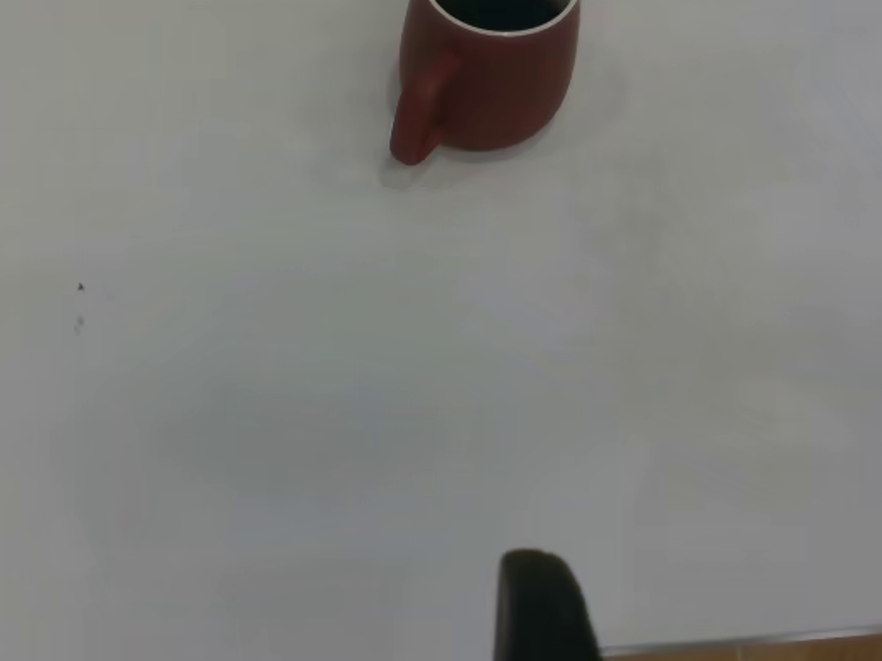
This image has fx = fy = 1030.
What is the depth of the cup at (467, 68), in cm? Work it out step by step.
True span: about 9.2 cm
Opposite edges: (398, 68), (572, 68)
Span in the image = 572 - 398 = 174 px
Depth = focal length * true span / span in the image = 1030 * 9.2 / 174 = 54.5 cm
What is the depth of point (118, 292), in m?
0.550
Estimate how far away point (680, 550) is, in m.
0.486
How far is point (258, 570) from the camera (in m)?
0.483
